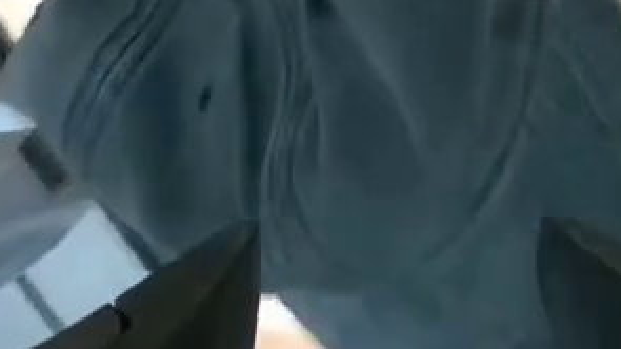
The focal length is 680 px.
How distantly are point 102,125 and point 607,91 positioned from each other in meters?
0.147

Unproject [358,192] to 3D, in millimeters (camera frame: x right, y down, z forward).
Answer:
(13, 4, 178)

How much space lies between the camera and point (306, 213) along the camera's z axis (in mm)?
186

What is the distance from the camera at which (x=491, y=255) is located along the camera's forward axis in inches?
7.25

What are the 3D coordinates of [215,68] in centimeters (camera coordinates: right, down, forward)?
(-2.8, -3.2, 20.1)

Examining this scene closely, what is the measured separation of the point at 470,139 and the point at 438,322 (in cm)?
6.4

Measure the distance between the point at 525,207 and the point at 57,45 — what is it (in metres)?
0.148

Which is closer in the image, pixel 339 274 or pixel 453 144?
pixel 453 144

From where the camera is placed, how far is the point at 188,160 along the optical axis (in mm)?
209

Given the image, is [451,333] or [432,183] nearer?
[432,183]

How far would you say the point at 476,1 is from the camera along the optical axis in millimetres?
152

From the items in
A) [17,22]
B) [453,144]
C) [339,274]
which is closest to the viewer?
[453,144]

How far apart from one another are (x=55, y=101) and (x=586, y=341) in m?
0.179

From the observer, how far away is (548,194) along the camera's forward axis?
0.572 feet

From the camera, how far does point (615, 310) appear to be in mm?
82

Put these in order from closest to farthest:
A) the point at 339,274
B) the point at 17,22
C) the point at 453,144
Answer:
the point at 453,144 → the point at 339,274 → the point at 17,22

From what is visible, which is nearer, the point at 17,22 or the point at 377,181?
the point at 377,181

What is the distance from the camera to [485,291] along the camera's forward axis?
0.630 ft

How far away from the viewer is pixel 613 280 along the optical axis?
8.2 centimetres

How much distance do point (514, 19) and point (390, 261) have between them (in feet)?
0.241

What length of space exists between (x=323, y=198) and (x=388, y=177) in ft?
0.062

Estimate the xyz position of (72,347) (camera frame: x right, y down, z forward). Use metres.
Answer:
(-0.023, 0.017, 0.067)

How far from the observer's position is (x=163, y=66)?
0.208 metres
